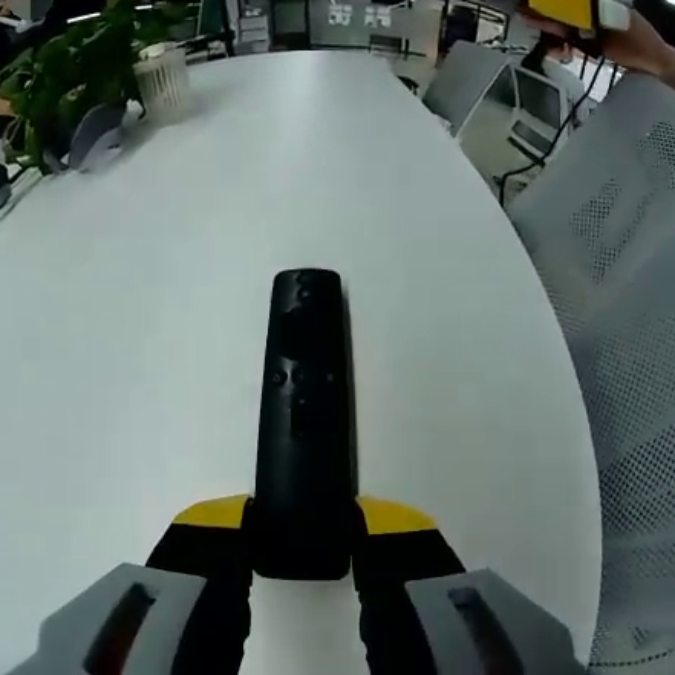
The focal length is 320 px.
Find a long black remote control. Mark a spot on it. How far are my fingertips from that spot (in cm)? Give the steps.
Where the fingertips would meet: pixel (301, 463), depth ≈ 12.4 cm
Long black remote control: pixel (302, 510), depth ≈ 11.1 cm
Ahead = object depth - fingertip depth = 11.1 - 12.4 = -1.3 cm
Right of the fingertips ≈ 0.1 cm
Down from the fingertips ≈ 1.5 cm
Straight-line distance = sqrt(ahead^2 + right^2 + down^2) = sqrt((-1.3)^2 + 0.1^2 + 1.5^2) = 2.0 cm
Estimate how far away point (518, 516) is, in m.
0.110
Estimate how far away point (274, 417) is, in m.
0.132
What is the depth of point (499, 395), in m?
0.144
